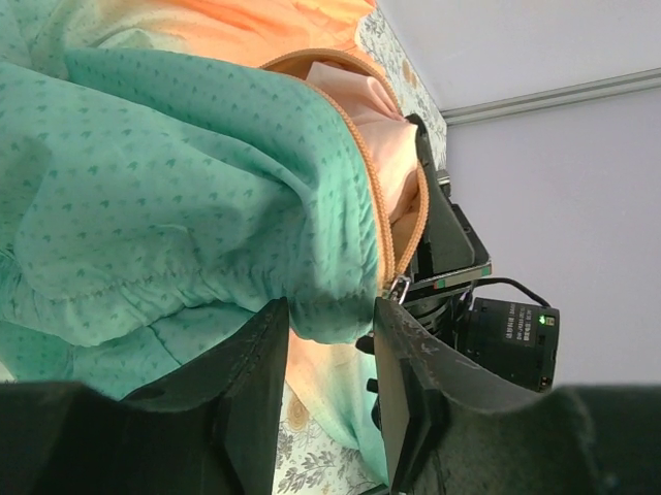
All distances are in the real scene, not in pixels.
(1) Kindly provide the distance between pixel (518, 162) and pixel (553, 153). Tell me briefly.
Solution: Looks like 6.7 cm.
(2) I'd like to know the distance between pixel (505, 131) and the orange zipper at (369, 175). Answer in a sentence.
Solution: That's roughly 91.5 cm.
(3) Depth of the orange zipper at (369, 175) from the viewer? Tell me briefly.
Solution: Estimated at 14.1 cm.
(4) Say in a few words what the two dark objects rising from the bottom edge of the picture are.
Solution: black gripper fingers
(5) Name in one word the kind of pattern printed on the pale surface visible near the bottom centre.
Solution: Floral
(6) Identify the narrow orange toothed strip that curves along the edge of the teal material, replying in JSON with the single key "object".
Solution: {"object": "zipper"}
(7) How far are pixel (332, 307) and pixel (133, 260) from each other? Tell me briefly.
Solution: Roughly 6.2 cm in a straight line.
